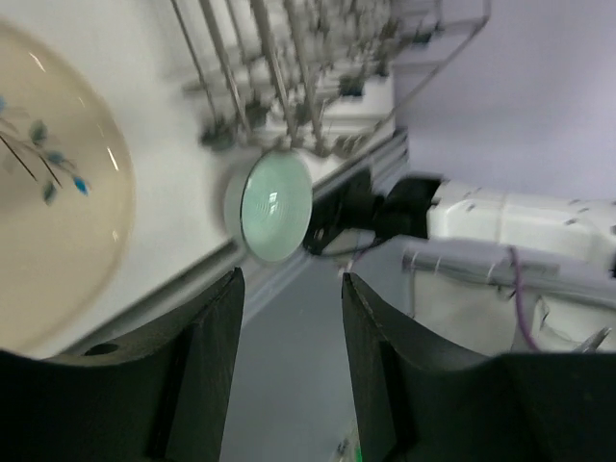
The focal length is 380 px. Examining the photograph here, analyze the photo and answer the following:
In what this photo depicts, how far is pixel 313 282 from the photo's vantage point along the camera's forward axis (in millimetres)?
547

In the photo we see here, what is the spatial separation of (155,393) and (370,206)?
18.87 inches

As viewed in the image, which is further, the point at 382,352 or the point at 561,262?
the point at 561,262

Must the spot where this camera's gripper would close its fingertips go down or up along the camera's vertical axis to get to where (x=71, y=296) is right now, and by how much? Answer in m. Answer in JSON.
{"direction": "down", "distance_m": 0.027}

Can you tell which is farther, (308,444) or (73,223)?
(308,444)

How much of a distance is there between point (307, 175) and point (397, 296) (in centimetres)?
56.4

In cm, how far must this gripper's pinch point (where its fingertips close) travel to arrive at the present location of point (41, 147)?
19.7

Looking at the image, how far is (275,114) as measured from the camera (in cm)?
41.9

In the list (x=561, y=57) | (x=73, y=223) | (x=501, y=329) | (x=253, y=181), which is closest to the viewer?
(x=73, y=223)

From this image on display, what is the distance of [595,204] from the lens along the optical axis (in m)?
0.40

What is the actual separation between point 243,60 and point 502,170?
563 millimetres

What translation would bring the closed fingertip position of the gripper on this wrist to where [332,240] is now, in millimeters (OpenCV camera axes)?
(44, -8, 414)

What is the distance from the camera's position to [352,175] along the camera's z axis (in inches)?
23.45

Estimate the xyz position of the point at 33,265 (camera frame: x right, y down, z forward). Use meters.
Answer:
(-0.178, 0.021, 0.242)

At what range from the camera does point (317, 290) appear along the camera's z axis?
561 mm

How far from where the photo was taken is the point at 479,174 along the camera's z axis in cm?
73.1

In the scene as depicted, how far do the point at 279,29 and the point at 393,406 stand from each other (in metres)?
0.44

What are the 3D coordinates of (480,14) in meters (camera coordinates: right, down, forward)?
(0.284, -0.357, 0.608)

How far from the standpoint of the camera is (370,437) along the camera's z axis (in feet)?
0.28

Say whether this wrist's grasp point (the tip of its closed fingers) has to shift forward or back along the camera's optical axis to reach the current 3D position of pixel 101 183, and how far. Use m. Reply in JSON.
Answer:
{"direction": "forward", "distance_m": 0.121}

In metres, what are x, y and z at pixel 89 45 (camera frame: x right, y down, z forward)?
(-0.150, -0.129, 0.256)

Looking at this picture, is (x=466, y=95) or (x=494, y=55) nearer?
(x=494, y=55)

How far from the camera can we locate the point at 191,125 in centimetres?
33.6

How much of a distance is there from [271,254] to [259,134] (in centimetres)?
13.0

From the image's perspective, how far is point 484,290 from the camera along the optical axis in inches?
36.20

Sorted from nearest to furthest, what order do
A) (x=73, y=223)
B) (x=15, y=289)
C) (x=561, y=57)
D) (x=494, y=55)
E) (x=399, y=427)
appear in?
(x=399, y=427), (x=15, y=289), (x=73, y=223), (x=561, y=57), (x=494, y=55)

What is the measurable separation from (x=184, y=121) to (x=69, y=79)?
99mm
